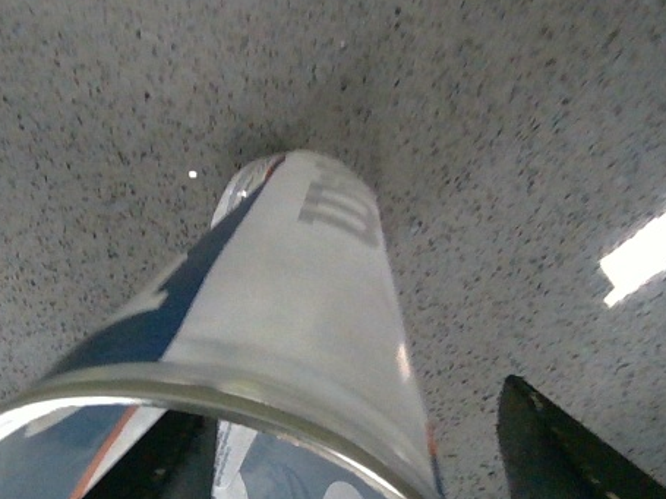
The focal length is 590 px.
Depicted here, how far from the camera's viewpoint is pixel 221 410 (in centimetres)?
7.5

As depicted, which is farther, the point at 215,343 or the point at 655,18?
the point at 655,18

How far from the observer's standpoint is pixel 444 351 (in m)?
0.282

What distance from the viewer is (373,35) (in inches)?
9.72

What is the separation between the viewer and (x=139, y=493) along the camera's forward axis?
0.219 ft

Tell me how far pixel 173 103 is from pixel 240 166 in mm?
40

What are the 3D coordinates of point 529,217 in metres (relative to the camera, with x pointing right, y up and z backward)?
(0.086, 0.014, -0.264)

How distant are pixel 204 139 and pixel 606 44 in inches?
6.75

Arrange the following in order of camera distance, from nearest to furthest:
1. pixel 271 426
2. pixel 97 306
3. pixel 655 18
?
pixel 271 426 < pixel 655 18 < pixel 97 306

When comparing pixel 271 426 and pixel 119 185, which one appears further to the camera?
pixel 119 185

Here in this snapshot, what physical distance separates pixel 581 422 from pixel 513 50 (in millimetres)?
179

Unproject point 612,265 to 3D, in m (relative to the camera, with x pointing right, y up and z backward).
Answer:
(0.125, -0.007, -0.268)

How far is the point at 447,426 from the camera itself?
29.3cm

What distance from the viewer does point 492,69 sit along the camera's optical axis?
0.248 meters

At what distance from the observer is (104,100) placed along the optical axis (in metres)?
0.256

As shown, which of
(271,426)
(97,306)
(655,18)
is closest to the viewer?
(271,426)

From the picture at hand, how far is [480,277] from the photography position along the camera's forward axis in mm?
272

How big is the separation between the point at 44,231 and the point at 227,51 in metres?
0.122

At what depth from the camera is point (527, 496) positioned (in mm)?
88

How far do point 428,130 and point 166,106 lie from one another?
0.115m

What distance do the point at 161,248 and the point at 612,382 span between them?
22.5cm

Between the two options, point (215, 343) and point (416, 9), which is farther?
point (416, 9)

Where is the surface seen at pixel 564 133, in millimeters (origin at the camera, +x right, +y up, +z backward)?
(97, 49, -254)
